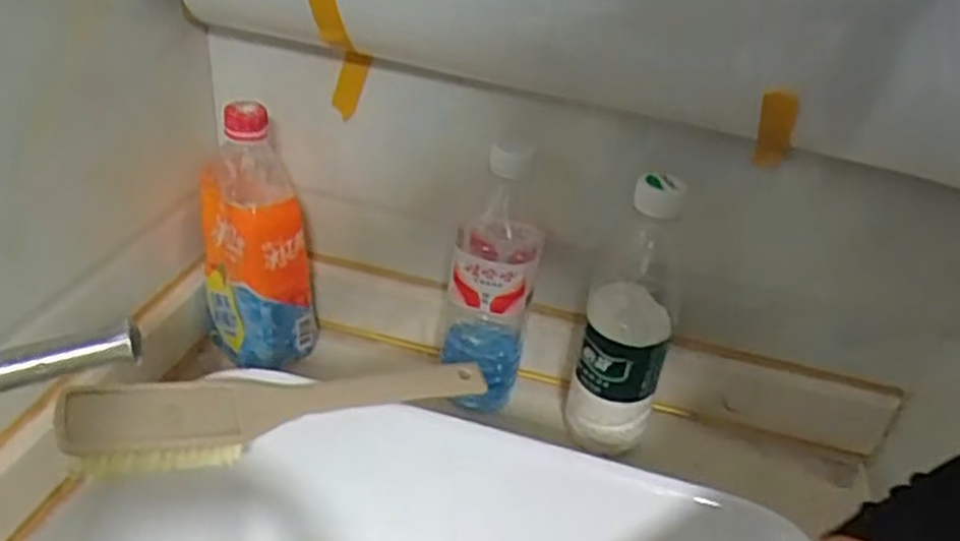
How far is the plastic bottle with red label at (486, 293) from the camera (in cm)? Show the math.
Edges: (518, 142), (466, 408)
Physical span across the view: about 21.0 cm
Span in the image = sqrt((518 - 466)^2 + (408 - 142)^2) = 271 px
Focal length: about 790 px
Distance = focal length * physical span / span in the image = 790 * 21.0 / 271 = 61.2 cm
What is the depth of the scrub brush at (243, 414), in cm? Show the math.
Edges: (54, 420), (484, 392)
Physical span across the view: about 24.2 cm
Span in the image = sqrt((484 - 54)^2 + (420 - 392)^2) = 431 px
Distance = focal length * physical span / span in the image = 790 * 24.2 / 431 = 44.4 cm
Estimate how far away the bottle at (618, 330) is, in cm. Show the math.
Edges: (660, 173), (600, 454)
Physical span across the view: about 21.2 cm
Span in the image = sqrt((660 - 600)^2 + (454 - 173)^2) = 287 px
Distance = focal length * physical span / span in the image = 790 * 21.2 / 287 = 58.4 cm
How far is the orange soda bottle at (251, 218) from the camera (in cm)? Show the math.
Edges: (239, 100), (268, 367)
Physical span across the view: about 21.0 cm
Span in the image = sqrt((268 - 239)^2 + (367 - 100)^2) = 269 px
Distance = focal length * physical span / span in the image = 790 * 21.0 / 269 = 61.7 cm
